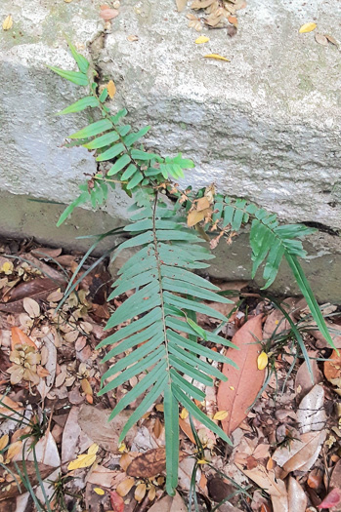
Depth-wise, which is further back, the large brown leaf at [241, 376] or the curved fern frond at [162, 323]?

the large brown leaf

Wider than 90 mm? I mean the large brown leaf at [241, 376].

no

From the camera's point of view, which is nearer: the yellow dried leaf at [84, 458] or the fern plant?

the fern plant

